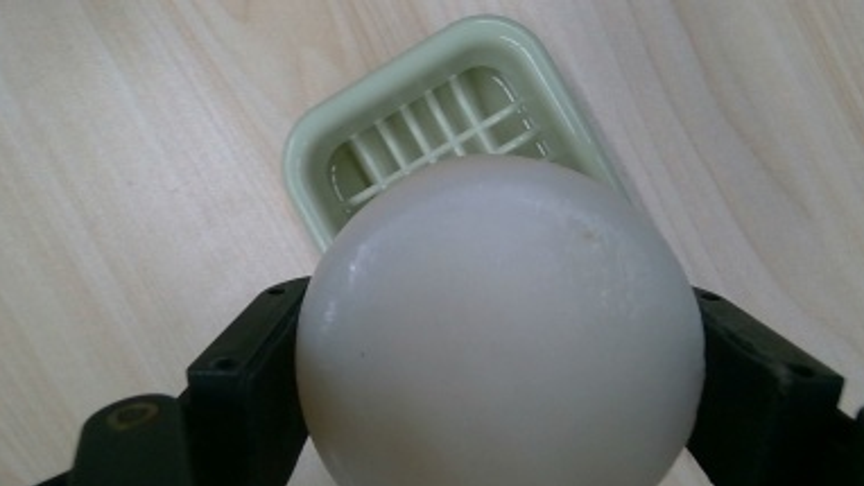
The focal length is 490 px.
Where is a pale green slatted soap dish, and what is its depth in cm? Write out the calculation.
Pixel: (467, 96)
Edge pixels: (286, 154), (573, 102)
Span in the image = √((573 − 286)² + (154 − 102)²) = 292 px
Real span ≈ 8.3 cm
Depth = focal length × real span / span in the image = 490 × 8.3 / 292 = 13.9 cm
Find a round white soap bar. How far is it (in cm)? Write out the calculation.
Pixel: (500, 333)
Edge pixels: (297, 349), (702, 349)
Span in the image = 702 − 297 = 405 px
Real span ≈ 6.4 cm
Depth = focal length × real span / span in the image = 490 × 6.4 / 405 = 7.7 cm
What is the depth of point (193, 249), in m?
0.178
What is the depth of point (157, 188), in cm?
17.7
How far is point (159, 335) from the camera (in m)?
0.181
